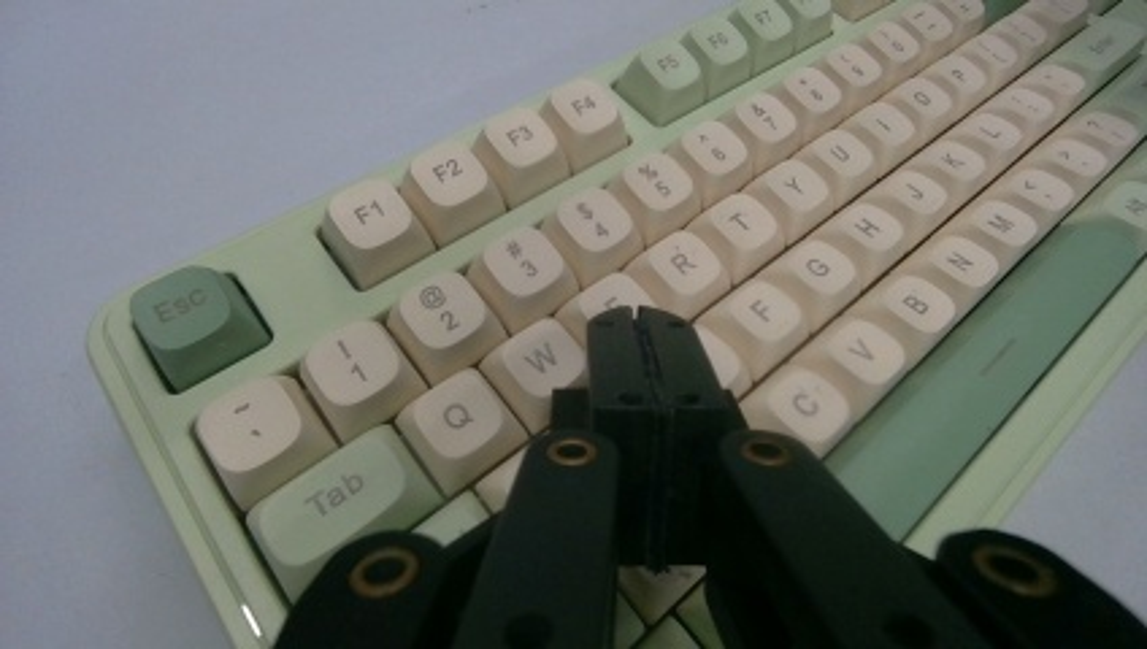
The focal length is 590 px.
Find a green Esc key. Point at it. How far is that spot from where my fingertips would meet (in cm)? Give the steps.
Where the fingertips would meet: at (624, 363), depth ≈ 11.4 cm
Green Esc key: at (196, 320), depth ≈ 10.5 cm
Ahead = object depth - fingertip depth = 10.5 - 11.4 = -0.9 cm
Right of the fingertips ≈ -7.8 cm
Down from the fingertips ≈ -0.8 cm
Total distance = √(ahead² + right² + down²) = √((-0.9)² + (-7.8)² + (-0.8)²) = 7.9 cm
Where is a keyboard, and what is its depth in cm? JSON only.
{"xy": [842, 177], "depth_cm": 14.4}
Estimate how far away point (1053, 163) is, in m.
0.15
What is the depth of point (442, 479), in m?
0.10
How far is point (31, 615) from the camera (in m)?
0.11
